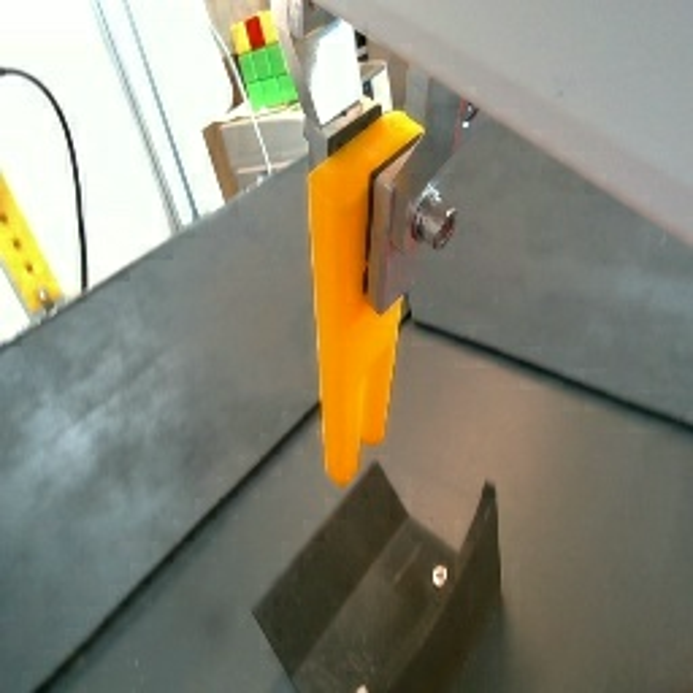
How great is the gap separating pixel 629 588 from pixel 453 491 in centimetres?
12.1

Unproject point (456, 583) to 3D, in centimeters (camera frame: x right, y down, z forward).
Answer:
(6.3, 9.3, 22.5)

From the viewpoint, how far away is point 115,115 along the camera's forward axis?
49.7cm

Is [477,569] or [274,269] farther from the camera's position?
[274,269]

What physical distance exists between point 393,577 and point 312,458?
13.4 centimetres

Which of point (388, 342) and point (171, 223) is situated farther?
point (171, 223)

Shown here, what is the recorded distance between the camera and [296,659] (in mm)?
271

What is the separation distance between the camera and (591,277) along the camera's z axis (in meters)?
0.375

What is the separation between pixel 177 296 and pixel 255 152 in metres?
0.858

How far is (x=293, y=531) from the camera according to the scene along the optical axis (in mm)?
354

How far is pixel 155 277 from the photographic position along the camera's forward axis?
1.429 ft

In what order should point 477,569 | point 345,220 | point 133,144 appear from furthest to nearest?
point 133,144, point 477,569, point 345,220

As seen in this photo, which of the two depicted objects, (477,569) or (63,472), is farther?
(63,472)

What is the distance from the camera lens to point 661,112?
0.187 feet

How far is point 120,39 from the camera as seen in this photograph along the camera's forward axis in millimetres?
488

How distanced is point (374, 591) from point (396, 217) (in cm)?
23.2

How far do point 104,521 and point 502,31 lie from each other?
39.2cm

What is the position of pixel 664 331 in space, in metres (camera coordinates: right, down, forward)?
(0.257, -0.011, 0.330)

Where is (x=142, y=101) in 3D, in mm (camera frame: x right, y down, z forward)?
(-237, -224, 507)

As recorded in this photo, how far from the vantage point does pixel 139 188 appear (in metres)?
0.521

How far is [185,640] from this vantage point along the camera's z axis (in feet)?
1.029

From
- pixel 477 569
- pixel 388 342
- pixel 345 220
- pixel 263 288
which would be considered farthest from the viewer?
pixel 263 288

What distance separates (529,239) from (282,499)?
1.005ft
